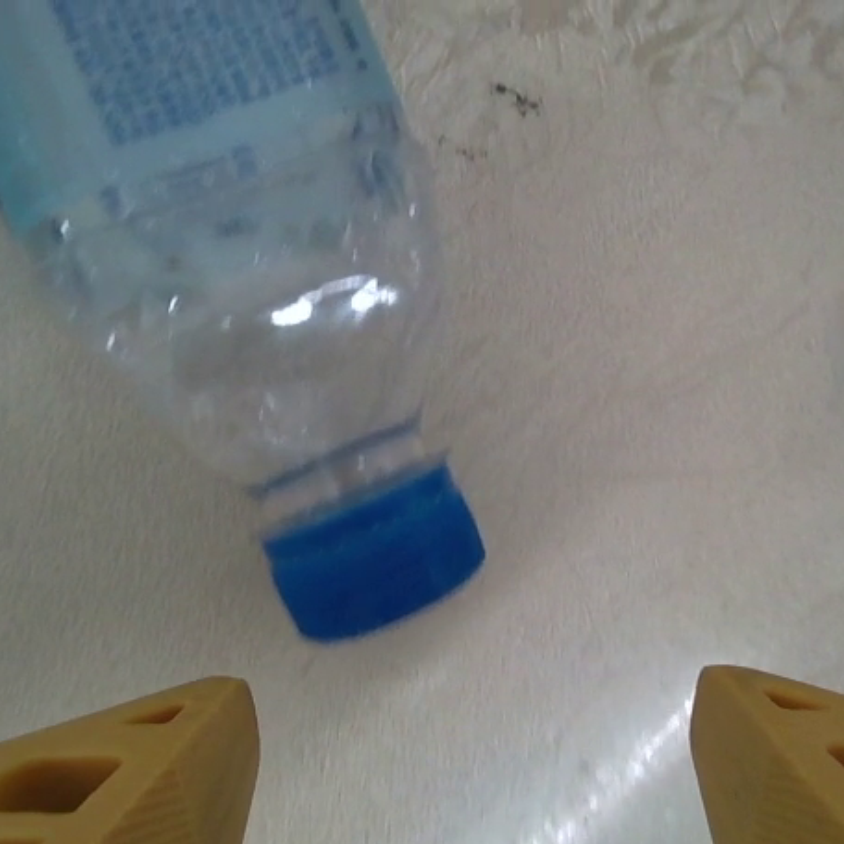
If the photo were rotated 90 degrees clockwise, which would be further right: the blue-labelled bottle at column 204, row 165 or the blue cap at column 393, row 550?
the blue-labelled bottle
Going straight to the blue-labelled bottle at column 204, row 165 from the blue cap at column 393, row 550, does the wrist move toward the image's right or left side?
left
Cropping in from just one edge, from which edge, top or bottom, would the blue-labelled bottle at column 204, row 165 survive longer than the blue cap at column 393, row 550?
bottom
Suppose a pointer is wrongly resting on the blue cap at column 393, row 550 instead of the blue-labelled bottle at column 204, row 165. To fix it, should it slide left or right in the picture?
left
